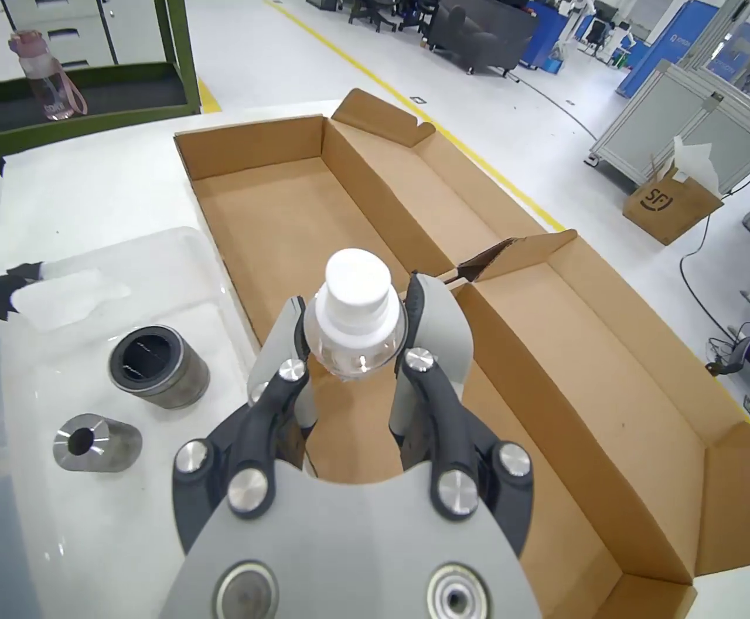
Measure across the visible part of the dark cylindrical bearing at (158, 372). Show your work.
True span ≈ 5.1 cm
Edge pixels: (146, 400), (176, 331)
Apparent span = √((176 − 146)² + (400 − 331)²) = 75 px
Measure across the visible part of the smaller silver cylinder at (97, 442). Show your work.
True span ≈ 3.9 cm
Edge pixels: (96, 471), (98, 415)
Apparent span = √((98 − 96)² + (471 − 415)²) = 56 px
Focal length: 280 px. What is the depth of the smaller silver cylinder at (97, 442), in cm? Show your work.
Distance = focal length × true span ÷ apparent span = 280 × 3.9 ÷ 56 = 19.5 cm
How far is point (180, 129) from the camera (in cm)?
44.4
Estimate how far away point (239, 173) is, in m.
0.408
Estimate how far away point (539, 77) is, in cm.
324.2
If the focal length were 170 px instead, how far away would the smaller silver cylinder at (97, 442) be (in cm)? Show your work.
Distance = focal length × true span ÷ apparent span = 170 × 3.9 ÷ 56 = 11.8 cm
